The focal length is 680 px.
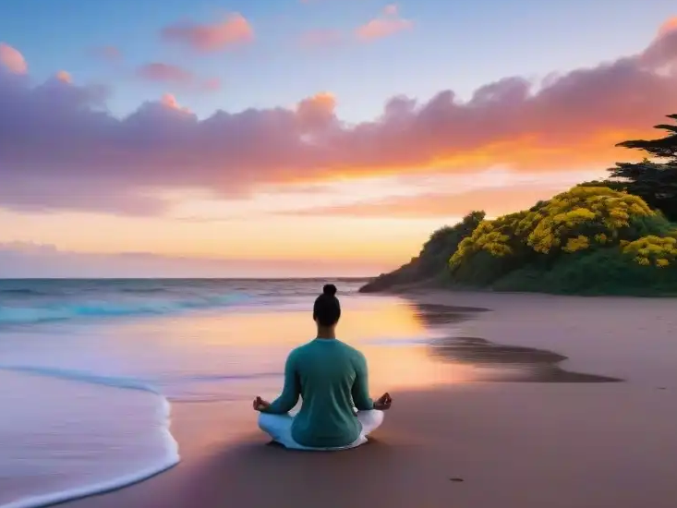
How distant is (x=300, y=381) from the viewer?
17.1 ft

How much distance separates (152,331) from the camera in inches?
718

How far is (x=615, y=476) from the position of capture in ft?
14.9

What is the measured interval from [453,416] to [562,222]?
1230 inches

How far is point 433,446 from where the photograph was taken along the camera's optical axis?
212 inches

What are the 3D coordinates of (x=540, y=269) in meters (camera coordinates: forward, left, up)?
(37.83, -10.93, -0.84)

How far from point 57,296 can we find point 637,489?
56.5 meters

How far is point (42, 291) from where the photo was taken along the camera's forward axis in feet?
226

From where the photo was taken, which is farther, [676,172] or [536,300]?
[676,172]

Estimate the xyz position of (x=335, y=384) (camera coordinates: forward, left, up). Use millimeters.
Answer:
(5153, 24, -991)

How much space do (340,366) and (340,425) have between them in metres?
0.47

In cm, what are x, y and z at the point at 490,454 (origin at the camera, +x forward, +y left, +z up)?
(509, -112, -148)

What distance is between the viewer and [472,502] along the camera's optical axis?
3990 mm

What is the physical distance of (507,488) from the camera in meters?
4.26

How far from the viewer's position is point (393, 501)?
4003 mm

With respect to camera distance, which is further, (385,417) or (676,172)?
(676,172)

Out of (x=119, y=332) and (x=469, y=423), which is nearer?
(x=469, y=423)

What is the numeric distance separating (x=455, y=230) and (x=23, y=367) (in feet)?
156

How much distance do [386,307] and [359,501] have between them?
83.2ft

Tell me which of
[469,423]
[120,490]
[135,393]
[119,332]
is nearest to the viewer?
[120,490]

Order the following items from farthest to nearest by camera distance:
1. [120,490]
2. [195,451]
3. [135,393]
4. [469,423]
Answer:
[135,393], [469,423], [195,451], [120,490]

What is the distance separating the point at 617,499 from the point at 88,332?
16.6 metres

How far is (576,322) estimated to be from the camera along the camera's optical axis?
1752 cm
